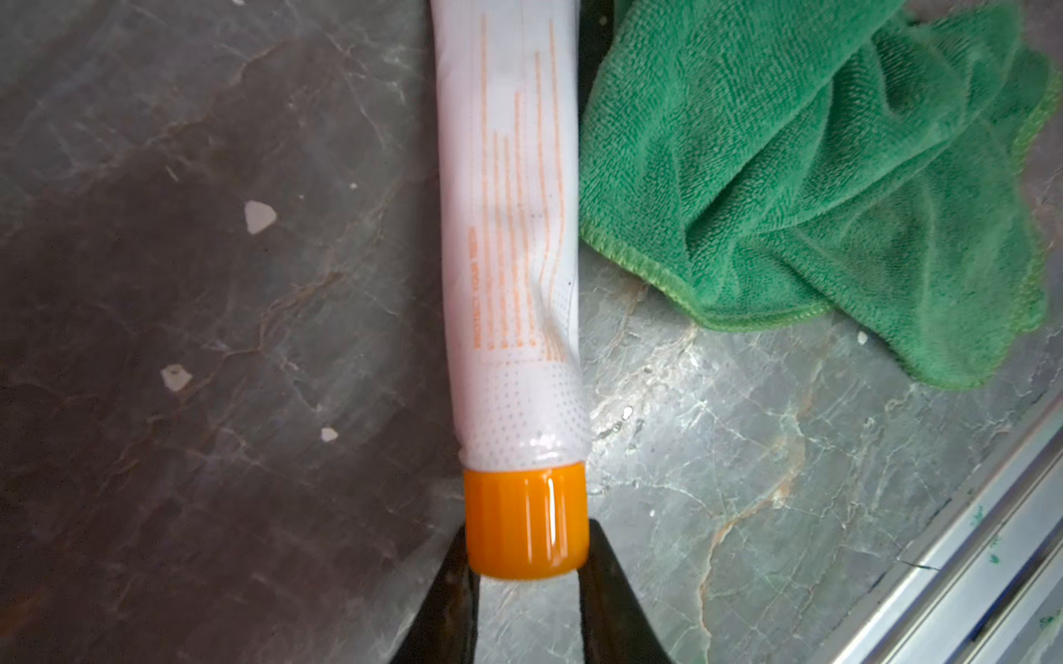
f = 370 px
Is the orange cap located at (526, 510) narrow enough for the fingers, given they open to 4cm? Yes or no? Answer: Yes
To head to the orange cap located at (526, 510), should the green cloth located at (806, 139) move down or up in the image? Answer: down
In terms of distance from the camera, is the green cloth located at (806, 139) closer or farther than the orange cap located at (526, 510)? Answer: farther
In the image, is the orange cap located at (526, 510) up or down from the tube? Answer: down
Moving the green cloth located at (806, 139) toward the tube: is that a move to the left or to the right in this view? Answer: left
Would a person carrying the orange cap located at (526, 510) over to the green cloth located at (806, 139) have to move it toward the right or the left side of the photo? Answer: right
